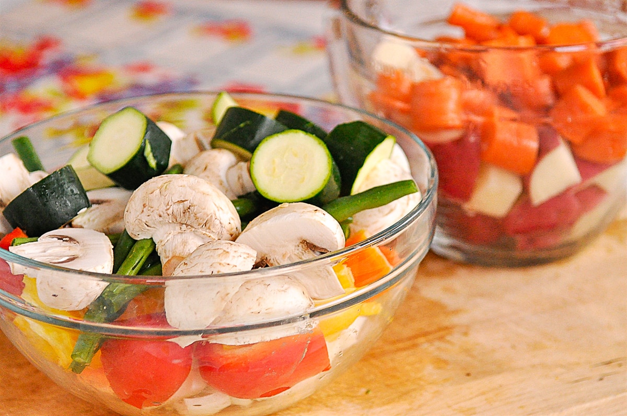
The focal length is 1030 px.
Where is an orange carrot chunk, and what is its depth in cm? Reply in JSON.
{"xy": [577, 113], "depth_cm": 49.1}
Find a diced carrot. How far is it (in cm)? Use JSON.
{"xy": [507, 67], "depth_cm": 49.2}
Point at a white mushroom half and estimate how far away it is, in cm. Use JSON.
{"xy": [181, 215], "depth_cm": 39.7}
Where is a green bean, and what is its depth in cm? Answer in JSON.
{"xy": [111, 305], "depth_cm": 36.8}
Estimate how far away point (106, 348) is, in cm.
37.8
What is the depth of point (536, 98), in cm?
49.4
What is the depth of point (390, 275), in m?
0.407
